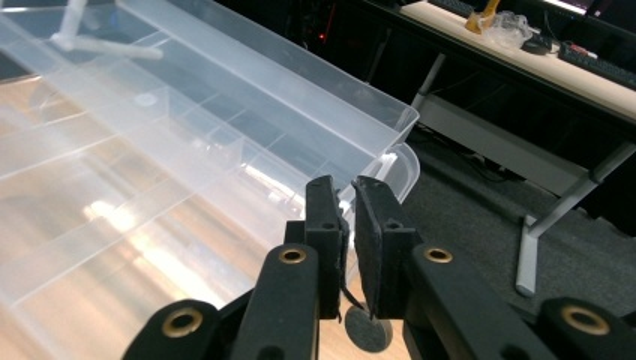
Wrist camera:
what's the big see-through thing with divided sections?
it's a clear plastic organizer box with compartments.
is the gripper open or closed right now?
the gripper is closed, or very nearly so.
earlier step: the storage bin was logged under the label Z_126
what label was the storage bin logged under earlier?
it was logged under the label Z_126.
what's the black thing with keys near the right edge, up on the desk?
a computer keyboard
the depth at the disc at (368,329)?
Roughly 1.0 ft from the viewpoint.
